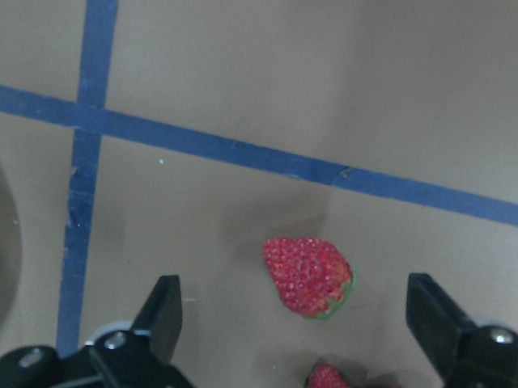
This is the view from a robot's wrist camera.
From where the picture was taken, the red strawberry near <313, 278> is about 145 millimetres away.
Pointing the fingers straight at the red strawberry near <313, 278> calls for a shift of 7 millimetres right and 9 millimetres up.
